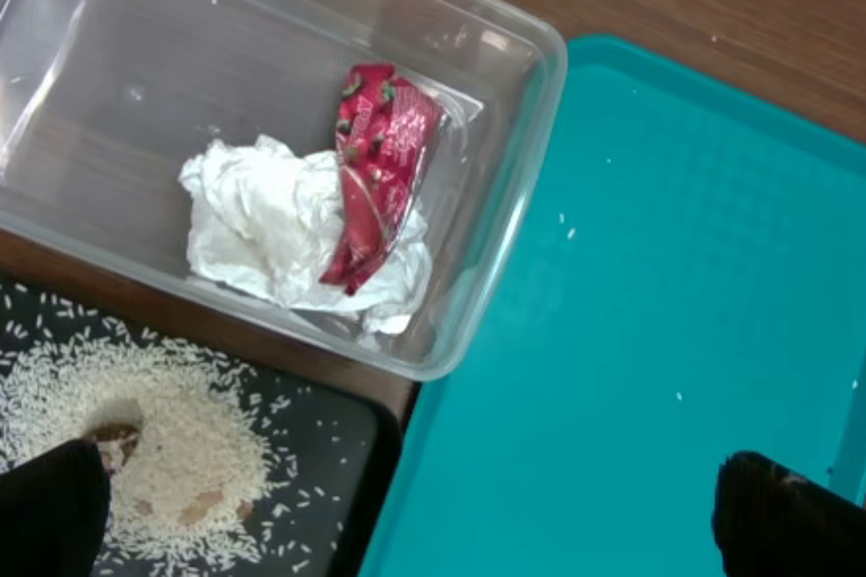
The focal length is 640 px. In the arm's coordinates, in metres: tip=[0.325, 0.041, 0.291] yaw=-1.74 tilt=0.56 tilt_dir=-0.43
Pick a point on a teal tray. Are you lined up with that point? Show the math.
Teal tray: pixel (694, 334)
Where the gripper would land: (338, 354)
Offset right in the picture ≈ 0.235 m
Offset up in the picture ≈ 0.009 m
Picture right, in the arm's axes = (cos(yaw), sin(yaw)) = (cos(-1.74), sin(-1.74)) = (-0.168, -0.986)
Picture up, in the arm's axes = (-sin(yaw), cos(yaw)) = (0.986, -0.168)
Move = offset right * picture right + offset up * picture up = 0.235 * (-0.168, -0.986) + 0.009 * (0.986, -0.168) = (-0.031, -0.233) m
Target = tip + move = (0.325, 0.041) + (-0.031, -0.233) = (0.294, -0.192) m
Length of the move = sqrt((-0.031)^2 + (-0.233)^2) = 0.235 m
Lined up (within 0.02 m)? 0.235 >= 0.02, so no
